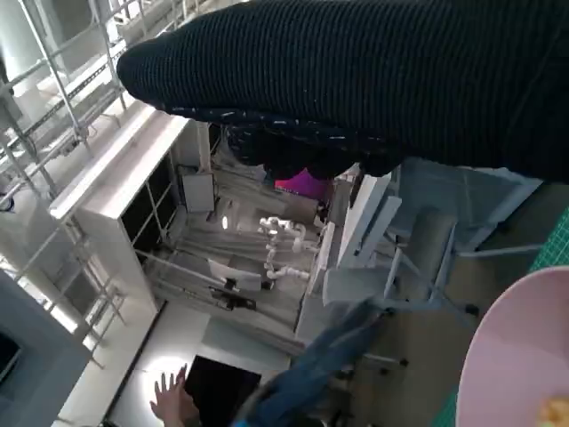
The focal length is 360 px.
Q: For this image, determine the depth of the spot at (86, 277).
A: 373.9 cm
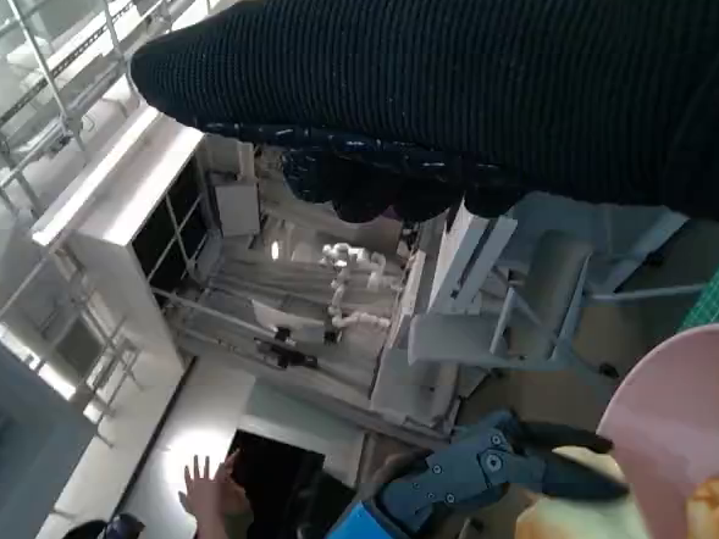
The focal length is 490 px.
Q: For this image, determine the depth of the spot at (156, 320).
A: 397.7 cm
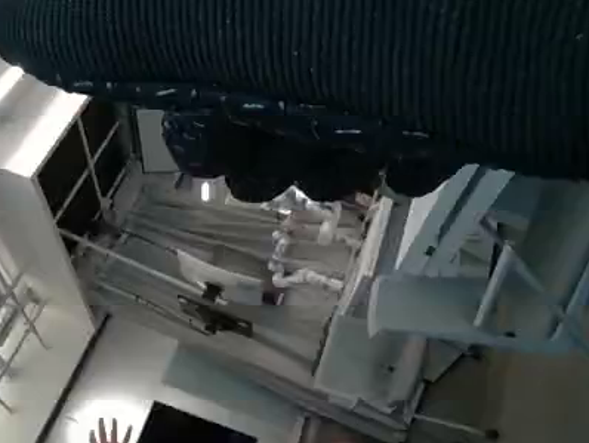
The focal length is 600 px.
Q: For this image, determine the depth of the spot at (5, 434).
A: 413.7 cm
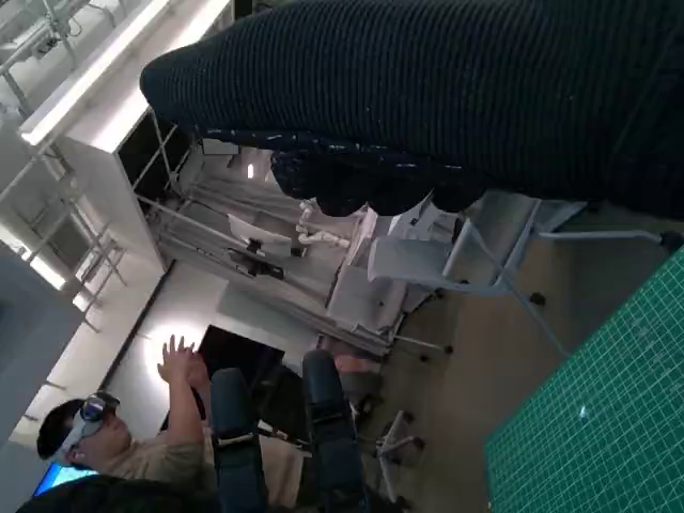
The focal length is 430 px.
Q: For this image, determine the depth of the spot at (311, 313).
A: 452.4 cm
